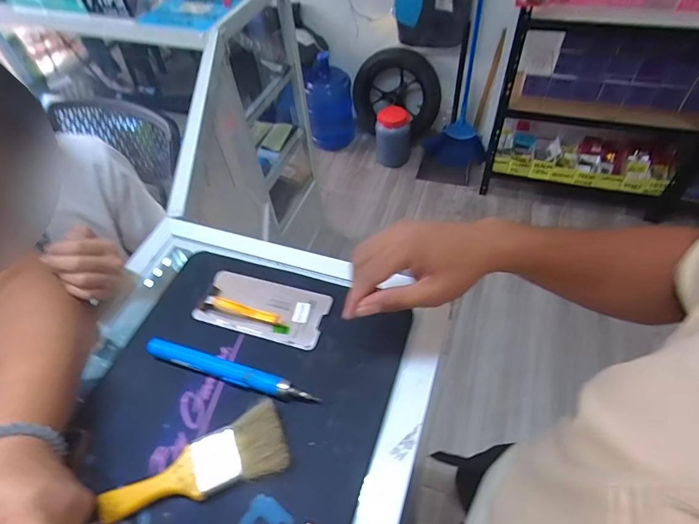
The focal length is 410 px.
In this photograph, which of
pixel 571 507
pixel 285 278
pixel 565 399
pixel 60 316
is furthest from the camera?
pixel 565 399

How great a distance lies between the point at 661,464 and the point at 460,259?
196 mm

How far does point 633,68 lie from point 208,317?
5.815 feet

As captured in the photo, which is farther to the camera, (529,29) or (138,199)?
(529,29)

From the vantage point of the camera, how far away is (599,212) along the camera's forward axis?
2.04 meters

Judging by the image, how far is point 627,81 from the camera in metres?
1.57

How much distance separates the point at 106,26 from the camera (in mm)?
1002

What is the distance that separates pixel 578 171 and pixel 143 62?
7.466ft

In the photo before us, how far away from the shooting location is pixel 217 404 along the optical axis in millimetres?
415

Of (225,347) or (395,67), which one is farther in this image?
(395,67)

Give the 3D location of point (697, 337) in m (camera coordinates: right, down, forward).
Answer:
(0.225, 0.049, 0.268)

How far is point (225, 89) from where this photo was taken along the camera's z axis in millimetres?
973

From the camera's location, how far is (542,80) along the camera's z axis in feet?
5.70

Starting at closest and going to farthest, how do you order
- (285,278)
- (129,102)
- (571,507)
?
(571,507) < (285,278) < (129,102)

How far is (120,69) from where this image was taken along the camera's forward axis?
7.467 ft

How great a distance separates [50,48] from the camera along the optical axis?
223.6 cm

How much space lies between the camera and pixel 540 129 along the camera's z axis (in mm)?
1812

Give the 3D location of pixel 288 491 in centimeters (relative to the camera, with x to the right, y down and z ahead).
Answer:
(-5.3, 20.2, 36.4)

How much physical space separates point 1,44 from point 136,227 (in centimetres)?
99.1

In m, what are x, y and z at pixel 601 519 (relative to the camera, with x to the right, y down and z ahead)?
(0.134, 0.137, 0.220)

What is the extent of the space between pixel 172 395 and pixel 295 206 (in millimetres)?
1279

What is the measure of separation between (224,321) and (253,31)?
1604 mm

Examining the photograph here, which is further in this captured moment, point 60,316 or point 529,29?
point 529,29
